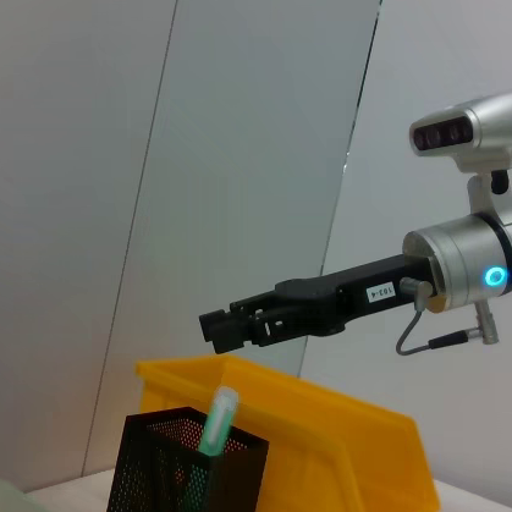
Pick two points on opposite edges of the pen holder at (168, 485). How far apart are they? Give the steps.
True size ≈ 9.5 cm
Edge pixels: (118, 462), (258, 490)
Apparent size = √((258 − 118)² + (490 − 462)²) = 143 px
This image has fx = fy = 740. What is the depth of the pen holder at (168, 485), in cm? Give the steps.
Distance from the camera = focal length × true size / apparent size = 740 × 9.5 / 143 = 49.2 cm
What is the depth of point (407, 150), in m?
0.936
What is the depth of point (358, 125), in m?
0.974
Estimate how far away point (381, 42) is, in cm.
96.7
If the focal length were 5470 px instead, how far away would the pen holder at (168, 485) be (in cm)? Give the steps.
Distance from the camera = focal length × true size / apparent size = 5470 × 9.5 / 143 = 363.4 cm
